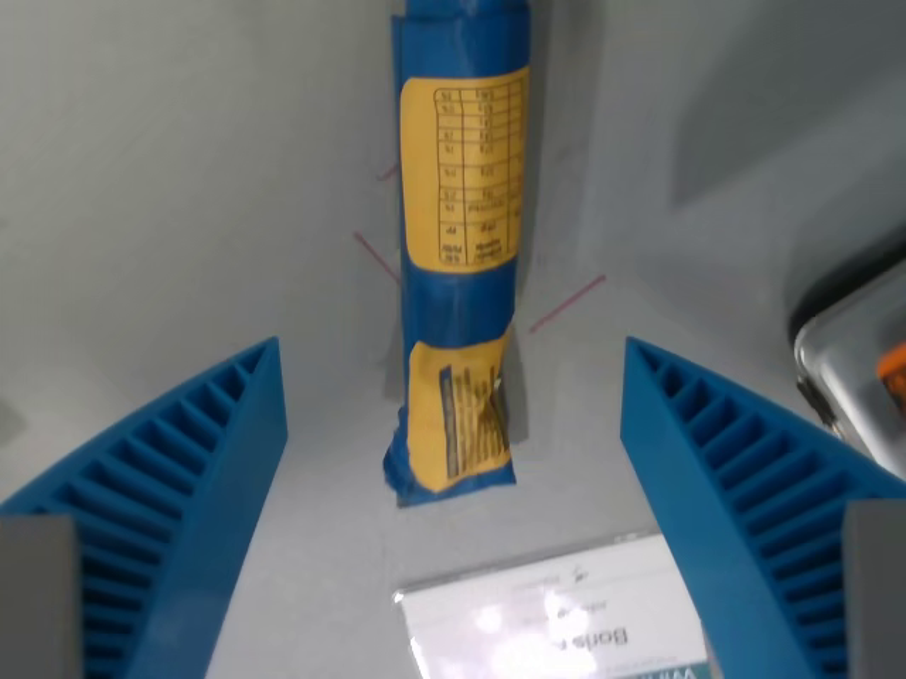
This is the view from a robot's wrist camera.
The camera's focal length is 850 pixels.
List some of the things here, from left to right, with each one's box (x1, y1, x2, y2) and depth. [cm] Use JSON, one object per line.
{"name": "blue yellow wrapper tube", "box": [384, 0, 529, 505], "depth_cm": 20.7}
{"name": "white name badge", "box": [395, 535, 712, 679], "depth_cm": 31.0}
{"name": "metal tin", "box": [794, 262, 906, 478], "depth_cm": 24.9}

